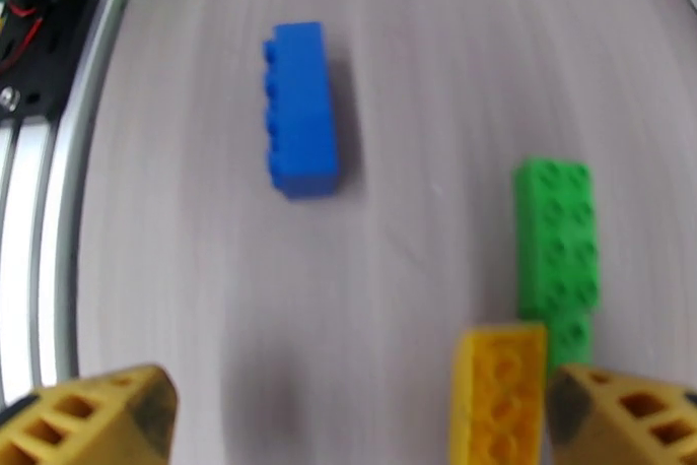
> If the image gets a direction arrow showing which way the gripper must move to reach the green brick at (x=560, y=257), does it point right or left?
right
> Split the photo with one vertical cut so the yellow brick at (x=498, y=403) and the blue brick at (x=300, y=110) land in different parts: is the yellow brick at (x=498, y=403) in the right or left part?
right
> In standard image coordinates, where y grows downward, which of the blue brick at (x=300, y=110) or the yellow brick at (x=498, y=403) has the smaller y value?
the blue brick
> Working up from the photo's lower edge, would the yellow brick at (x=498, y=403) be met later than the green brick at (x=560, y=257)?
no
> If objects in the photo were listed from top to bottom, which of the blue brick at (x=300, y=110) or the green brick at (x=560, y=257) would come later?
the green brick
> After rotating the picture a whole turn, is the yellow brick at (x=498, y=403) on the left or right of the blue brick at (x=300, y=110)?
right
